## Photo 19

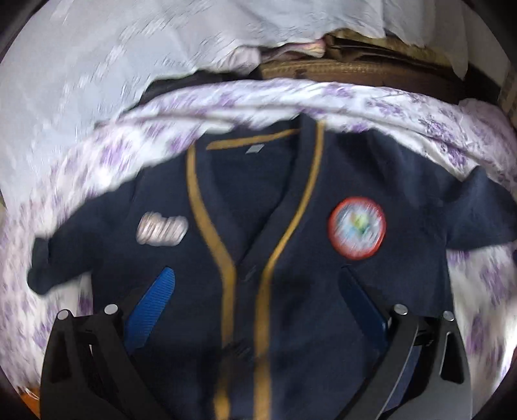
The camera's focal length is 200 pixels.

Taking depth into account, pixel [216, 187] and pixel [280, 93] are 15.1 cm apart.
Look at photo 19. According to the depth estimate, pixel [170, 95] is 32.0 cm from the camera.
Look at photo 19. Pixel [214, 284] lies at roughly 13.8 cm from the camera.
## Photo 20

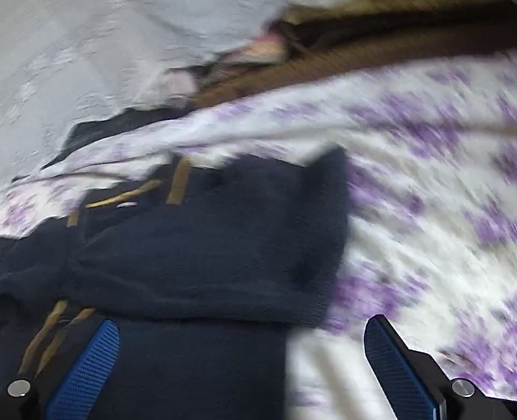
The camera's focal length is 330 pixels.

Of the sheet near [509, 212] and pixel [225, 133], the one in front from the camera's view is the sheet near [509, 212].
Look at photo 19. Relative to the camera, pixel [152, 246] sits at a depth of 16.9 cm.
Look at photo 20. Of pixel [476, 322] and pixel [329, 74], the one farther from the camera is pixel [329, 74].
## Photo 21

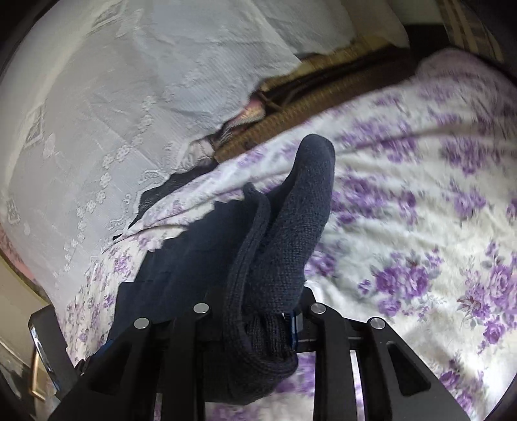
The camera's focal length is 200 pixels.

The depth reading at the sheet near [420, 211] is 12.4 cm.
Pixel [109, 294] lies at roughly 31.7 cm from the camera.
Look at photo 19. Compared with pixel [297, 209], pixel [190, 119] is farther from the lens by 9.8 cm.
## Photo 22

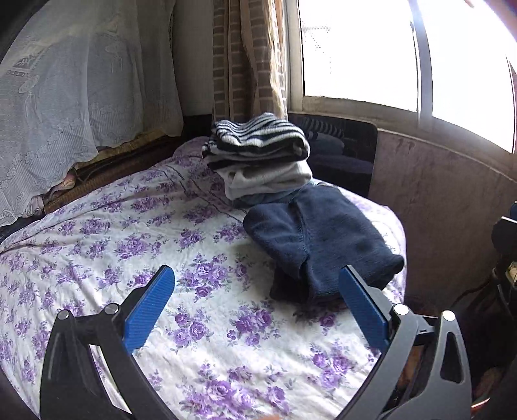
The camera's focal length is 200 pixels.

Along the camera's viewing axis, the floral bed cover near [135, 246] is 31.2 cm out.
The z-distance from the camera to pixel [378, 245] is 21.9 cm.
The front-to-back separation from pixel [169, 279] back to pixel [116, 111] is 44.5 cm.
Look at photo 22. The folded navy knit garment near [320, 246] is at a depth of 25.8 cm.
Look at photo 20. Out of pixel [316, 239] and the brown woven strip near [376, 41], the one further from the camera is the brown woven strip near [376, 41].
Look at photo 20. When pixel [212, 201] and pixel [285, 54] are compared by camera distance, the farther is pixel [285, 54].
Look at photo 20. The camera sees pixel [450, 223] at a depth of 17.3 cm.
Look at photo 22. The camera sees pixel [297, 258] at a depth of 21.8 cm.
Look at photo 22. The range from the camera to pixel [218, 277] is 25.7 cm.
